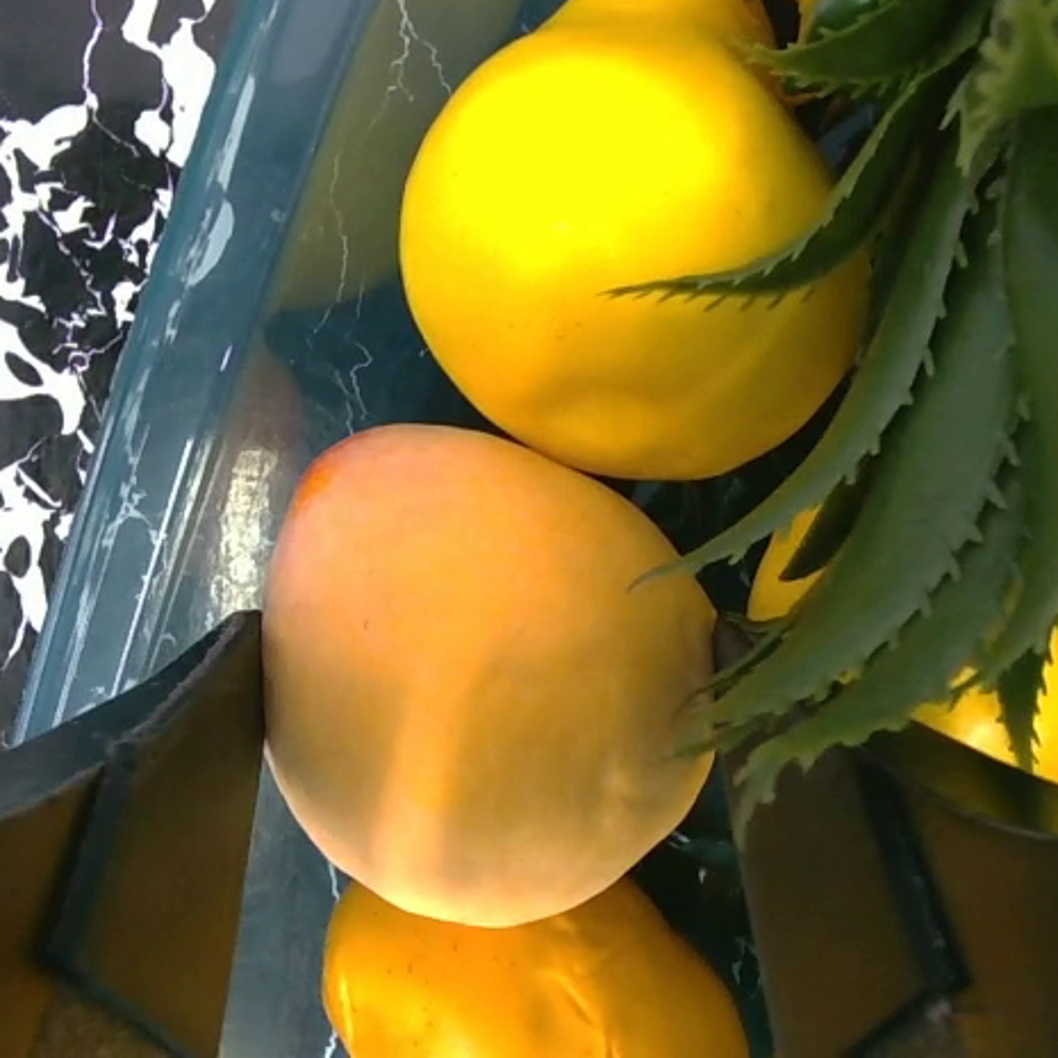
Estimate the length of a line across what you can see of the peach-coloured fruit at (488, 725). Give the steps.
Physical span ~ 7.2 cm
Endpoints: (488, 435), (488, 924)
Apparent span = 924 - 435 = 489 px
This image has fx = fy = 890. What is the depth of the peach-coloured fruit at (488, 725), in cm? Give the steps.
Depth = focal length * physical span / apparent span = 890 * 7.2 / 489 = 13.1 cm
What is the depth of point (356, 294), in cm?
18.9
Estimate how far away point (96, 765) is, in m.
0.084
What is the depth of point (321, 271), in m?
0.188
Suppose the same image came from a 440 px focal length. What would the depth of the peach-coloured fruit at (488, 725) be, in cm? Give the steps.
Depth = focal length * physical span / apparent span = 440 * 7.2 / 489 = 6.5 cm
